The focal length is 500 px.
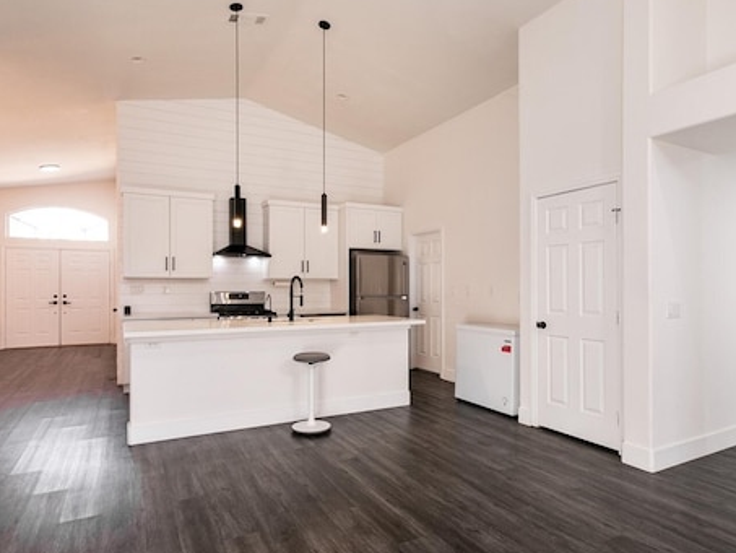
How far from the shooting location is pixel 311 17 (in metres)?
4.83

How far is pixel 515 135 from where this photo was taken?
17.7ft

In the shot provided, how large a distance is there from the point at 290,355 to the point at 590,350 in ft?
8.47

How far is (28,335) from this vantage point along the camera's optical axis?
32.7 feet

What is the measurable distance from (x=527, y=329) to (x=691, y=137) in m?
1.91

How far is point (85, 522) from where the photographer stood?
8.72 feet

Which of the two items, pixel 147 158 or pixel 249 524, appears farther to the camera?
pixel 147 158

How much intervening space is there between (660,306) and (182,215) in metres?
5.31

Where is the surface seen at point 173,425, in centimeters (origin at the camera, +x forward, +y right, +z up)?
(408, -160, -123)

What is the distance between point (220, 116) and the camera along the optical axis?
6.88 m

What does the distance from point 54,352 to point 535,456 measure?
919 centimetres

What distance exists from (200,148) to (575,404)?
5541mm

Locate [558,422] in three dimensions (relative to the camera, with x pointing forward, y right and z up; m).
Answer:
(4.17, 1.62, -1.24)

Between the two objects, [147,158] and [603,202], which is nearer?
[603,202]

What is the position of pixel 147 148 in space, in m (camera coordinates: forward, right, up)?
(6.46, -2.84, 1.64)

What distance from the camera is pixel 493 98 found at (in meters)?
5.73

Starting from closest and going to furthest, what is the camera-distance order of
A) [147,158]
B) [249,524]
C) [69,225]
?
1. [249,524]
2. [147,158]
3. [69,225]

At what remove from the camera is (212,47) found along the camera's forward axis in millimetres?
5253

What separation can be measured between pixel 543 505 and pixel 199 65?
5455mm

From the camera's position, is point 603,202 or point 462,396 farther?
point 462,396

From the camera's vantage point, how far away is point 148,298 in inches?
250

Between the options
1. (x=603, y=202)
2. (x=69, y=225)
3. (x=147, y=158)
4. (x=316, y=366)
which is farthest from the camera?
(x=69, y=225)

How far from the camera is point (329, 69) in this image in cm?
578
